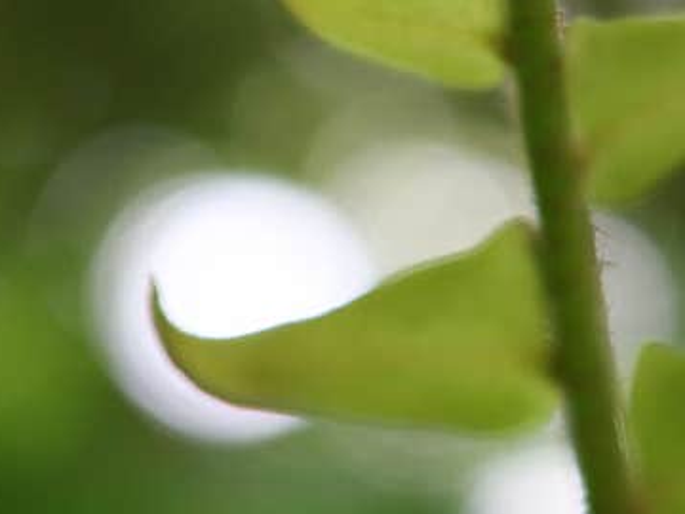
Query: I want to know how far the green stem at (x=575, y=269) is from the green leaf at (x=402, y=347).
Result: 1.2 cm
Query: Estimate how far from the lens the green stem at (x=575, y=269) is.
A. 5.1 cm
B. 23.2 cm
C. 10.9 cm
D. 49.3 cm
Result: C. 10.9 cm
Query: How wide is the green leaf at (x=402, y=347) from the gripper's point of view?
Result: 0.6 cm
